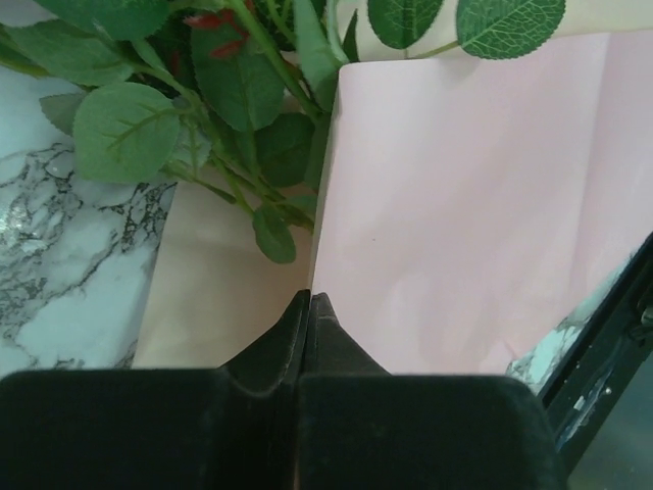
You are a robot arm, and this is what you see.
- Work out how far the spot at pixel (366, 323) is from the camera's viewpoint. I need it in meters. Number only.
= 0.222
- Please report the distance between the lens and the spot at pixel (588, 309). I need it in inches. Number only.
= 15.8
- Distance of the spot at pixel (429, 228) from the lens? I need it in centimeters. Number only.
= 22.6
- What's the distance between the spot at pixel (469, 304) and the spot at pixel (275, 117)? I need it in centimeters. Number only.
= 19.4
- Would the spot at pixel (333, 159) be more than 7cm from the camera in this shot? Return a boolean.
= true
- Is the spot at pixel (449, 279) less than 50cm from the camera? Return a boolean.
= true
